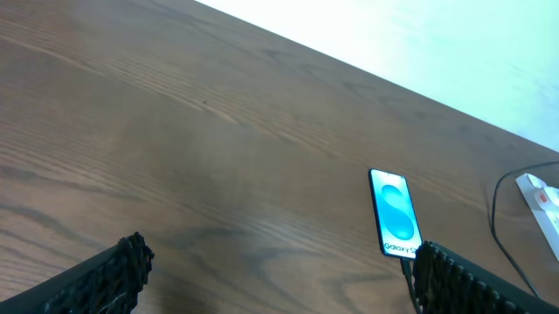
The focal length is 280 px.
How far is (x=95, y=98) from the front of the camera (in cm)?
41.3

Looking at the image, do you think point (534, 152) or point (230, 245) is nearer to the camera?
point (230, 245)

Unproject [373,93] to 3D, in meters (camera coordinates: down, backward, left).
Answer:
(-0.154, -0.686, -0.220)

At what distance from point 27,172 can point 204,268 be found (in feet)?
0.762

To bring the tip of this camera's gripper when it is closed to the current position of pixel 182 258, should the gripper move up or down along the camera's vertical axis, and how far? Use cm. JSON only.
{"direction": "down", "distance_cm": 8.3}

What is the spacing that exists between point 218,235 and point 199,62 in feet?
1.135

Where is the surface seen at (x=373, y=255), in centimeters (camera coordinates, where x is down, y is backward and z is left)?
(14.3, -41.1, -13.2)

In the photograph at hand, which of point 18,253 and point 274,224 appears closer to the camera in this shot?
point 18,253

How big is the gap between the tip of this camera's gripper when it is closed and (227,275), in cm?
26.4

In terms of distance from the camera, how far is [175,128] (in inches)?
16.88

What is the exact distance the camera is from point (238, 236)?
0.362 metres

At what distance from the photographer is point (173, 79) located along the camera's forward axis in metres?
0.490

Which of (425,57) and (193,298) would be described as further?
(425,57)

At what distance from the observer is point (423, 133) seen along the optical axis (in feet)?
2.143

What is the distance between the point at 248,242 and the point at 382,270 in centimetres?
19.6

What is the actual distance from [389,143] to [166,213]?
44.8 centimetres

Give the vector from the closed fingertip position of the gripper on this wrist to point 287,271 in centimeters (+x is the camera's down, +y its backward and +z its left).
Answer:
(11.0, -26.0, -0.8)

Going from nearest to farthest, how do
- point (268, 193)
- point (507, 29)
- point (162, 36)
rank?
point (268, 193)
point (162, 36)
point (507, 29)

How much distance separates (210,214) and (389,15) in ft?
1.927

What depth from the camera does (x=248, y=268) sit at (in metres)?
0.342

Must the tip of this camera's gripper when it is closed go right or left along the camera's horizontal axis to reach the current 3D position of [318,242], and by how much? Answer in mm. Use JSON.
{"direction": "right", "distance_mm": 51}

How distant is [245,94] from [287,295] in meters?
0.349

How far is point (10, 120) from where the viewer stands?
0.352 meters

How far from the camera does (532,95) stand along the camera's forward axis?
72.7 cm

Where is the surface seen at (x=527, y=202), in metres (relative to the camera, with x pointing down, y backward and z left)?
(0.101, -0.622, -0.544)

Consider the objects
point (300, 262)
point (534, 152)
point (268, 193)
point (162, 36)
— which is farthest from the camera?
point (534, 152)

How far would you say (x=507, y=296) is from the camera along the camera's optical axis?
61mm
